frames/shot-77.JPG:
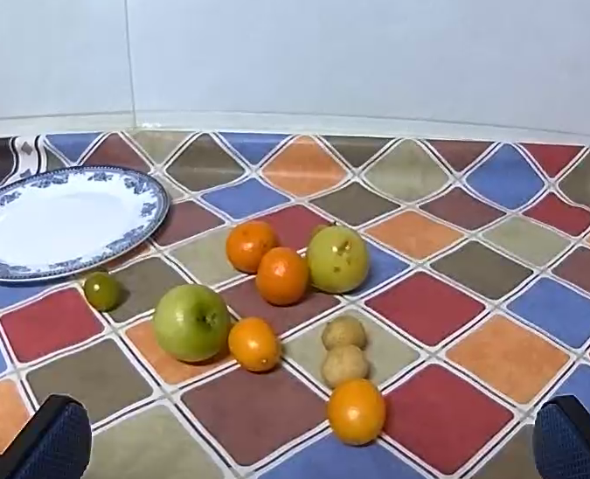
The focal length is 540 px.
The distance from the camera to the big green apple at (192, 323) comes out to thirty-two centimetres.
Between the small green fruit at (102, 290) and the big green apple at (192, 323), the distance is ten centimetres.
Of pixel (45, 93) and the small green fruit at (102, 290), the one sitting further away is pixel (45, 93).
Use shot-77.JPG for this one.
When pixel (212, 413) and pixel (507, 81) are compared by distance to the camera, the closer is pixel (212, 413).
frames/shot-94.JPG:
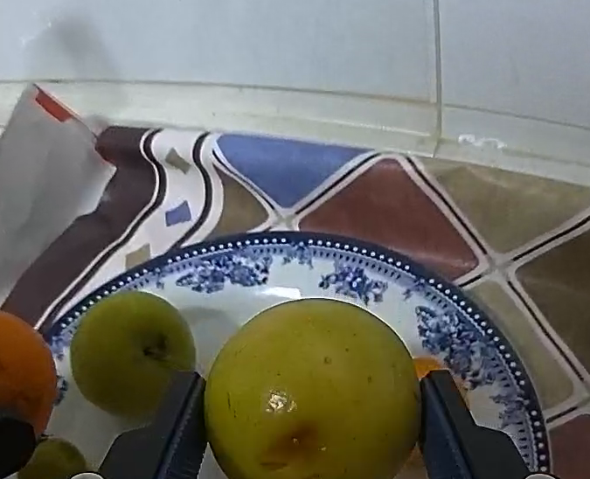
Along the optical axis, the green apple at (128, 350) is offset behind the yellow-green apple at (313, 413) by nine centimetres.
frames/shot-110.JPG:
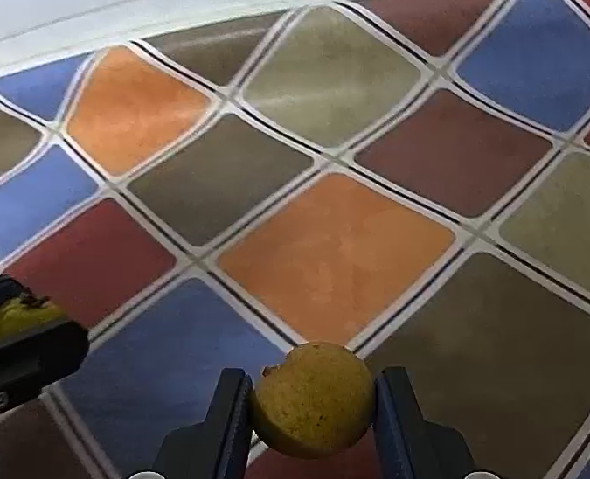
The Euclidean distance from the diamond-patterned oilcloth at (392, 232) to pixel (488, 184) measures five centimetres.
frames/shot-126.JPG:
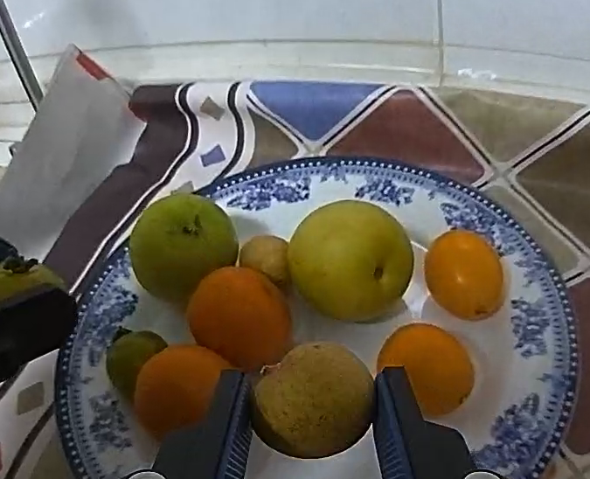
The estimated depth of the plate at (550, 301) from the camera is twenty centimetres.
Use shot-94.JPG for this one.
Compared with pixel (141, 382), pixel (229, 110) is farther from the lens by ten centimetres.
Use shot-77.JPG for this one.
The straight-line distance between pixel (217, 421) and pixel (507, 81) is forty-six centimetres.
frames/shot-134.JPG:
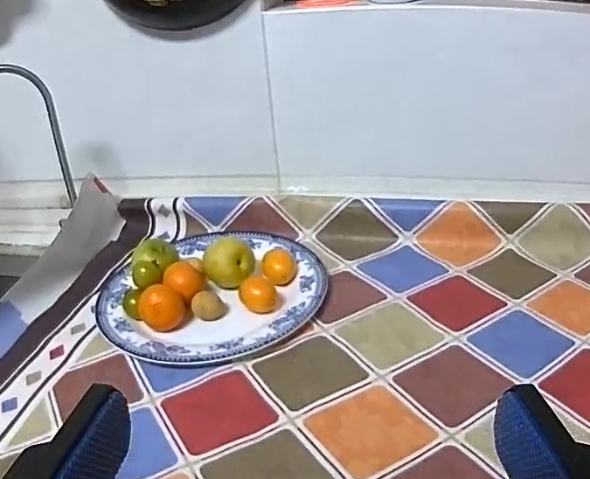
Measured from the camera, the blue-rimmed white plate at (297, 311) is forty-six centimetres away.
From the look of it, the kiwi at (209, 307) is forty-six centimetres from the camera.
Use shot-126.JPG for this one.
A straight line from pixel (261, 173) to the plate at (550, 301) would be sixteen centimetres long.
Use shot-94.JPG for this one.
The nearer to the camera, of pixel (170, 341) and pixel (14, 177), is pixel (170, 341).
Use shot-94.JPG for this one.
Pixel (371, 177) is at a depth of twenty-four centimetres.
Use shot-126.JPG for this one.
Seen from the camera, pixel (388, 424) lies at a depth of ten centimetres.
